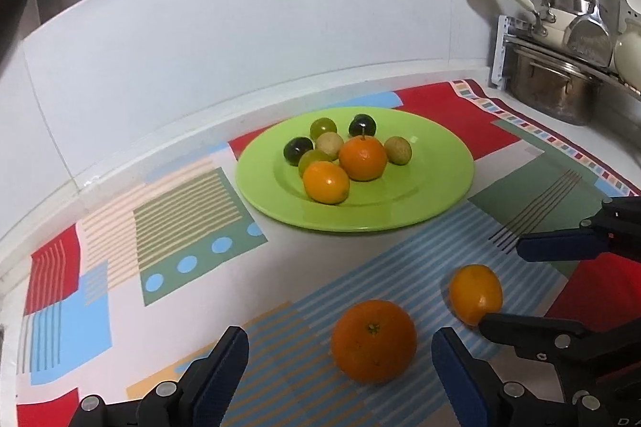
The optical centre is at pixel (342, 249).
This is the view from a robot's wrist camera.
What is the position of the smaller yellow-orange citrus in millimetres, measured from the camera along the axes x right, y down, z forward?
(71, 21, 141)

